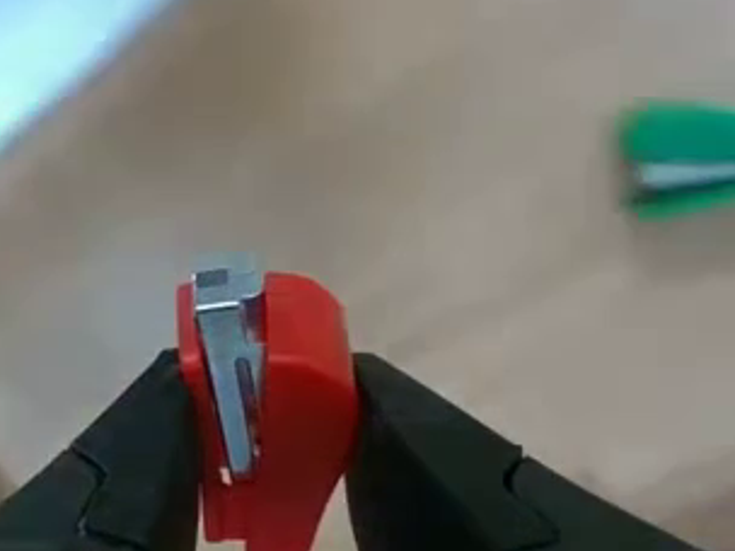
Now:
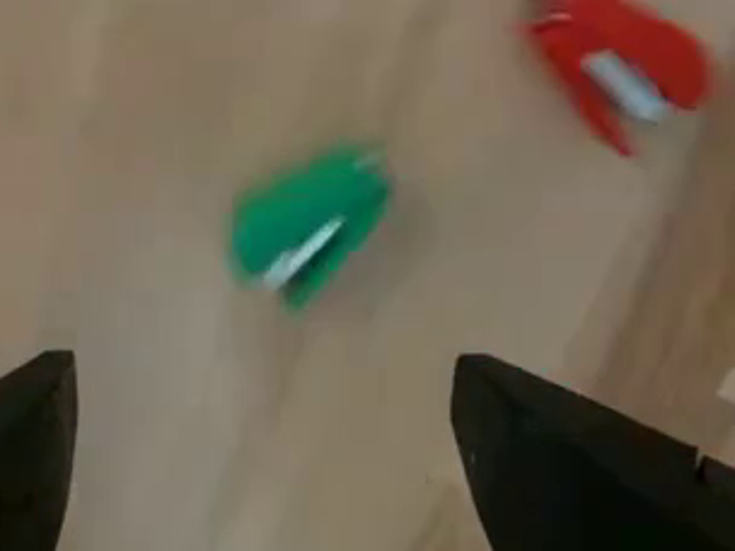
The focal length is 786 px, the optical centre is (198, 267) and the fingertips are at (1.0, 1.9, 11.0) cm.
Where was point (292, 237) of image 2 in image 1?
[696, 153]
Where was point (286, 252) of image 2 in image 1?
[678, 161]
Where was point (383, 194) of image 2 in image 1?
out of view
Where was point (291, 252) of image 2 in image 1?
[683, 164]
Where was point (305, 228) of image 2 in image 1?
[714, 152]
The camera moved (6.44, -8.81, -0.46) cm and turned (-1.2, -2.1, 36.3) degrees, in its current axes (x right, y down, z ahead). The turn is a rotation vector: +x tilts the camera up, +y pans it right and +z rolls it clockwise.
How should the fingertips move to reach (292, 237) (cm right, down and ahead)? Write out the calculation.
In image 1: (696, 153)
Lens distortion: small
Corrected for the turn = (696, 153) rotated by (1.2, 2.1, -36.3) degrees = (564, -155)
Shift in y = -155 − 237 = -392 px
Pixels from centre = -155 − 267 = -422 px
Depth = (focal length × move down − pixels from centre × move ahead) / shift = (786 × (-8.81) − (-422) × (-0.46)) / (-392) = (-6924.66 − 194.12) / (-392) = -7118.78 / (-392) = 18.2 cm
Right of the camera = (x − centre x) × depth / focal length = (292 − 198) × 18.2 / 786 = 2.2 cm
Down from the camera = (y − centre y) × depth / focal length = (237 − 267) × 18.2 / 786 = -0.7 cm
From the fingertips = (right, down, depth) − fingertips = (2.2, -0.7, 18.2) − (1.0, 1.9, 11.0) = (1.2, -2.6, 7.2) cm
Between the fingers? no
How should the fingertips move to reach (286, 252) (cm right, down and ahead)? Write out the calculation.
In image 1: (678, 161)
Lens distortion: small
Corrected for the turn = (678, 161) rotated by (1.2, 2.1, -36.3) degrees = (553, -137)
Shift in y = -137 − 252 = -389 px
Pixels from centre = -137 − 267 = -404 px
Depth = (focal length × move down − pixels from centre × move ahead) / shift = (786 × (-8.81) − (-404) × (-0.46)) / (-389) = (-6924.66 − 185.84) / (-389) = -7110.5 / (-389) = 18.3 cm
Right of the camera = (x − centre x) × depth / focal length = (286 − 198) × 18.3 / 786 = 2.0 cm
Down from the camera = (y − centre y) × depth / focal length = (252 − 267) × 18.3 / 786 = -0.3 cm
From the fingertips = (right, down, depth) − fingertips = (2.0, -0.3, 18.3) − (1.0, 1.9, 11.0) = (1.0, -2.2, 7.3) cm
Between the fingers? no
